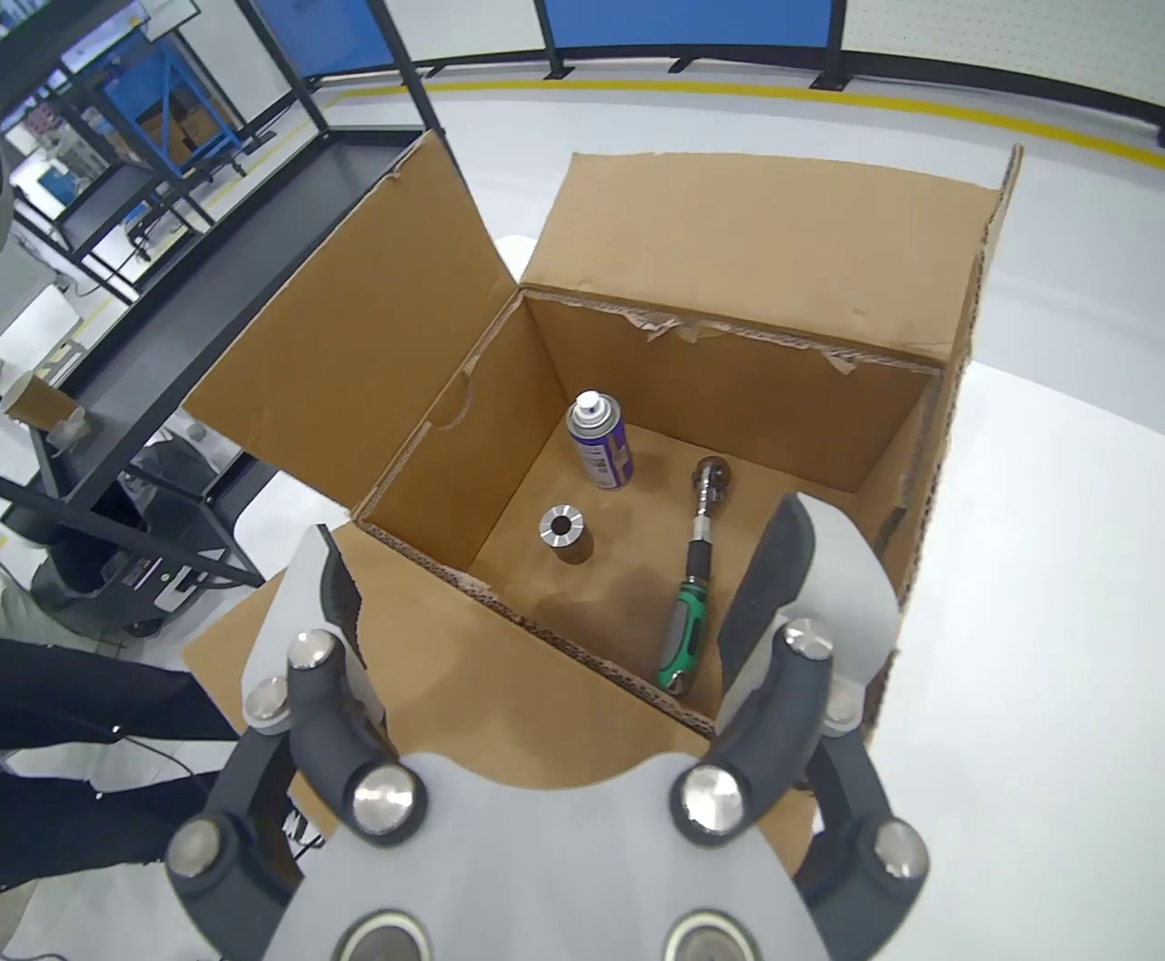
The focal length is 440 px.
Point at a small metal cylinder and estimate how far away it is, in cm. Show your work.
Location: (564, 531)
Edges: (547, 511), (589, 556)
Size in the image = sqrt((589 - 547)^2 + (556 - 511)^2) = 62 px
Physical size ≈ 5.5 cm
Depth = focal length * physical size / size in the image = 440 * 5.5 / 62 = 39.0 cm
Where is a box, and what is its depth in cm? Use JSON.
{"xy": [778, 315], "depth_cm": 26.4}
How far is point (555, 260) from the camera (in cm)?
35.1
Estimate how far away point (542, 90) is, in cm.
220.4
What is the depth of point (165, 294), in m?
0.712
